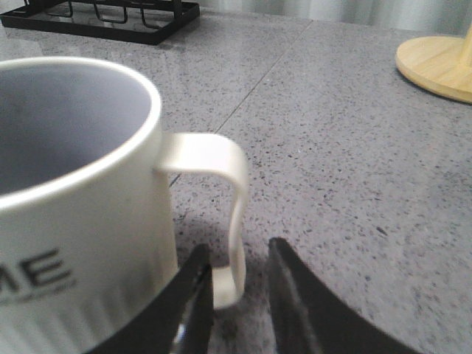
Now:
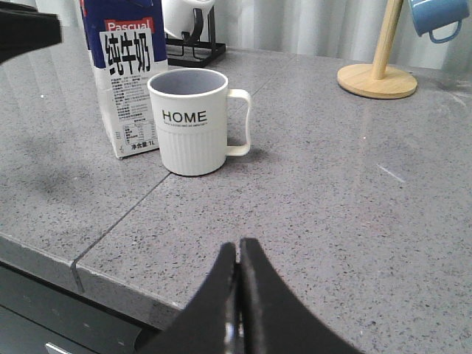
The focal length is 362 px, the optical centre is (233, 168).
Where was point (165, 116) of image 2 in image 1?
out of view
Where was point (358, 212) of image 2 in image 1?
out of view
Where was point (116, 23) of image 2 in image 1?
out of view
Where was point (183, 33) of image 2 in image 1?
out of view
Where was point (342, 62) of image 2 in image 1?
[389, 33]
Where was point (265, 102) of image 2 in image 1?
[269, 115]
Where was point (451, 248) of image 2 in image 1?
out of view
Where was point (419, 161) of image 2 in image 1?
out of view
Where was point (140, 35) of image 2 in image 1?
out of view
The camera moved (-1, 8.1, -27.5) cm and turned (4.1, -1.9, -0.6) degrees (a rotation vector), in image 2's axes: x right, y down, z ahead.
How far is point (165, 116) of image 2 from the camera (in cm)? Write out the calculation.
Match in image 1: out of view, so can't triangulate
Estimated depth: about 36.0 cm
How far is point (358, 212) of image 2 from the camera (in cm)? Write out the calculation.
Match in image 1: out of view, so can't triangulate
Estimated depth: about 35.0 cm
